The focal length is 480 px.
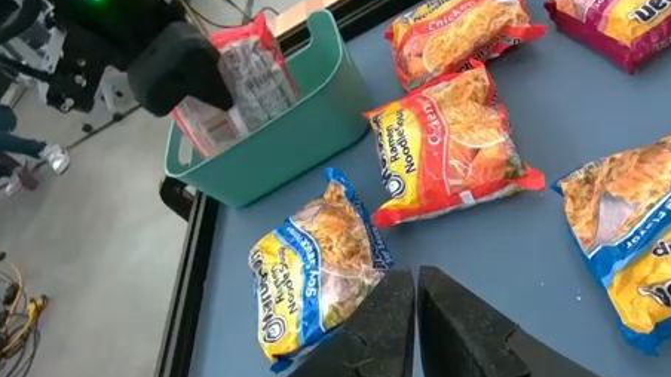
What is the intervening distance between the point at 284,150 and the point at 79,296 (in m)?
2.31

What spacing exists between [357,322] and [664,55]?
14.09 inches

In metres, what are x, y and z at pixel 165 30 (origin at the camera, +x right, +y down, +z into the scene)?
(-0.118, -0.111, 0.348)

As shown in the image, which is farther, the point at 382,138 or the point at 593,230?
the point at 382,138

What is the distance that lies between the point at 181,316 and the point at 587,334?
1.080 ft

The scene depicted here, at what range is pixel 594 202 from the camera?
0.844ft

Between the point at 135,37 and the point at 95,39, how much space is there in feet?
0.09

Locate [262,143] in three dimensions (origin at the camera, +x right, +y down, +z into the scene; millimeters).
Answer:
(-63, -39, 427)

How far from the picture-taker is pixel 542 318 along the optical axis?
10.44 inches

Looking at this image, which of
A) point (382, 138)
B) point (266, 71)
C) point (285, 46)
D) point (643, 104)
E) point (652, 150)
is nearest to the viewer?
point (652, 150)

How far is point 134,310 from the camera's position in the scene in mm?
2037

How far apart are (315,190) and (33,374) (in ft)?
7.59

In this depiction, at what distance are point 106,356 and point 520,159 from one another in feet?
6.79

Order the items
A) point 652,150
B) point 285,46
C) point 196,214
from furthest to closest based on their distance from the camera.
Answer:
point 285,46 > point 196,214 > point 652,150

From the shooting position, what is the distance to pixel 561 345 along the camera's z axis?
0.822ft

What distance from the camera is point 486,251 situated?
312 millimetres

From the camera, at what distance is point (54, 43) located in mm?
343

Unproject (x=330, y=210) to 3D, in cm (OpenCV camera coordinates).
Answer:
(-0.3, 1.7, 38.3)

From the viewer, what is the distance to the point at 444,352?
77 millimetres

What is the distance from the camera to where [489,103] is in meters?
0.36

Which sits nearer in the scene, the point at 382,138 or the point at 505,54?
the point at 382,138

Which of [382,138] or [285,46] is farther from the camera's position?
[285,46]

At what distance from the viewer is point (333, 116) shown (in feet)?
1.37
